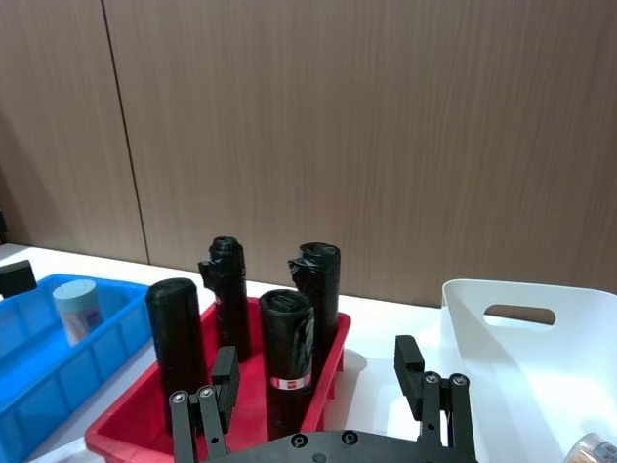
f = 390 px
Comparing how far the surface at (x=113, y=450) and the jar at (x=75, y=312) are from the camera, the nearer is the surface at (x=113, y=450).
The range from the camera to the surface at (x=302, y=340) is 30.7 cm.
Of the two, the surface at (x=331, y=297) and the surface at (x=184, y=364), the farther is the surface at (x=331, y=297).
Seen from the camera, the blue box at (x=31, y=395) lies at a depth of 35.5 cm.
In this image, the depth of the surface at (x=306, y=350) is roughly 31.4 cm.
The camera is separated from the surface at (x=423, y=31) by 47.5 cm.
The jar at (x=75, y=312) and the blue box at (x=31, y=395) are 14.1 cm apart.
